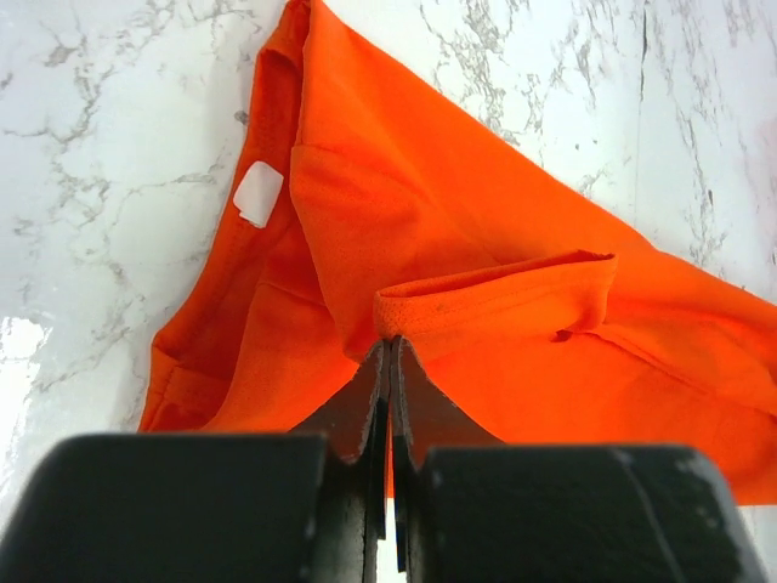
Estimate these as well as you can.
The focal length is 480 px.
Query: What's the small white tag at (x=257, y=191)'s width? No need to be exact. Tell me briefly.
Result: Just about 17 mm.
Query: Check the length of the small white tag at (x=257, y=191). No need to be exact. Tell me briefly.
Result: Looks like 27 mm.
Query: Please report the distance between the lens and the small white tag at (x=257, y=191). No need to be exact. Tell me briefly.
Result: 211 mm or so.
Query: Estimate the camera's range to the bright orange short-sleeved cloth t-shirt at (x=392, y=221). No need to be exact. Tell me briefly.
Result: The depth is 226 mm.
